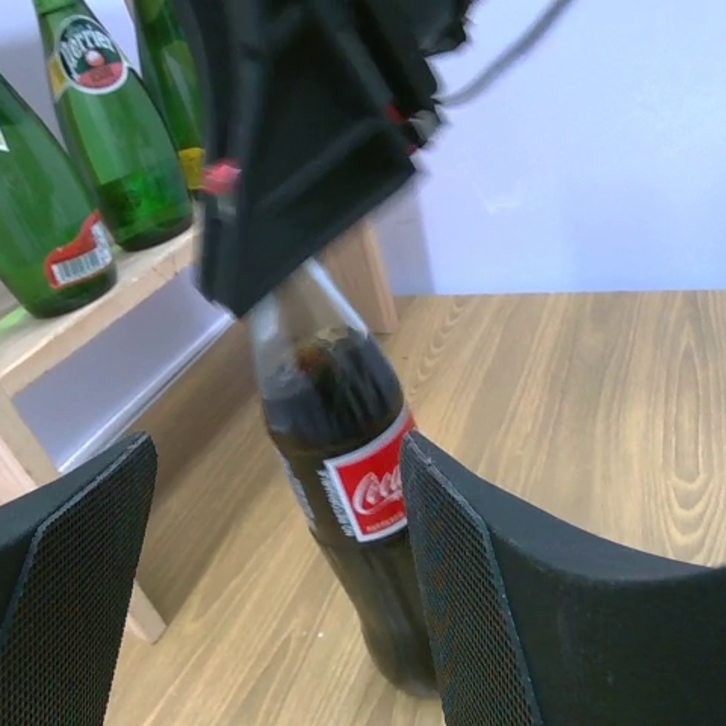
Need the left-right offset of the cola bottle located at (x=338, y=419) wrt the fingertips. 2.0 centimetres right.
the depth at the cola bottle located at (x=338, y=419)? 21.6 centimetres.
what's the forward distance to the green bottle located at (x=167, y=61) from the fingertips along the gripper's axis 36.0 centimetres.
Align with the green bottle located at (x=167, y=61): left or right? Left.
